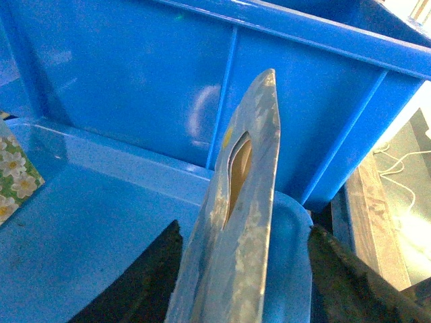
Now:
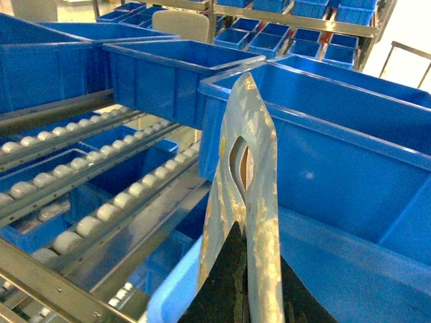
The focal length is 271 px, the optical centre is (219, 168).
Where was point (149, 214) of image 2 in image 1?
out of view
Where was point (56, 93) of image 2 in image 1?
out of view
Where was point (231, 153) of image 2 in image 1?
moved
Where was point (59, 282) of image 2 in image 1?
out of view
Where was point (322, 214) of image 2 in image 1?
[123, 135]
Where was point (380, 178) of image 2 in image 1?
[168, 58]
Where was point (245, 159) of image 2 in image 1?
moved
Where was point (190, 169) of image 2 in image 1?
out of view
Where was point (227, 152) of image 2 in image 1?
moved
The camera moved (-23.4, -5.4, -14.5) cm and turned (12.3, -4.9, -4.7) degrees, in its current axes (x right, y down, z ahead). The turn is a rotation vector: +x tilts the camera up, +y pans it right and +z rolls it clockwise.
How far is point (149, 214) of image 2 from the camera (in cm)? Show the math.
Match in image 1: out of view, so can't triangulate
Depth ~ 39.7 cm
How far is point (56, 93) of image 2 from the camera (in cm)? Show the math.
Match in image 1: out of view, so can't triangulate
Depth ~ 68.6 cm
